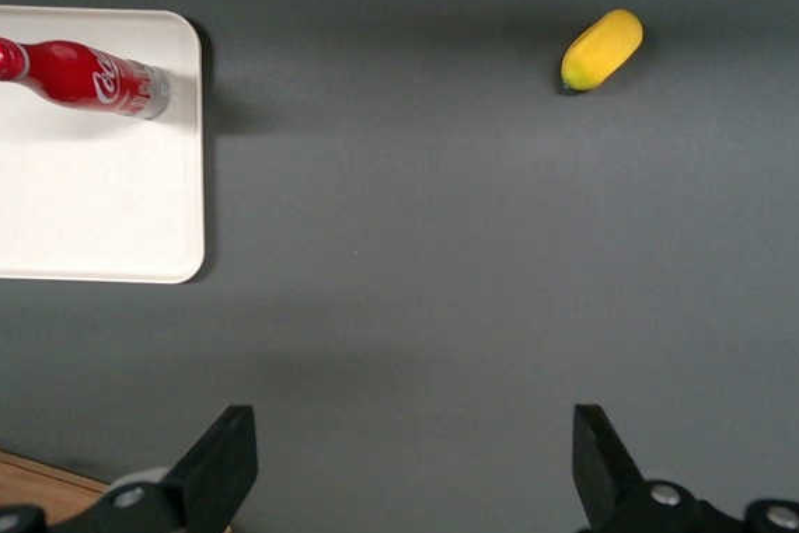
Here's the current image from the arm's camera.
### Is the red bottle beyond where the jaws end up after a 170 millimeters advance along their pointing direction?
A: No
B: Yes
B: Yes

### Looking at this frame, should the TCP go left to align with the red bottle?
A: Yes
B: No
A: Yes

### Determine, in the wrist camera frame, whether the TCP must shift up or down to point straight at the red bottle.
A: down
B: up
B: up

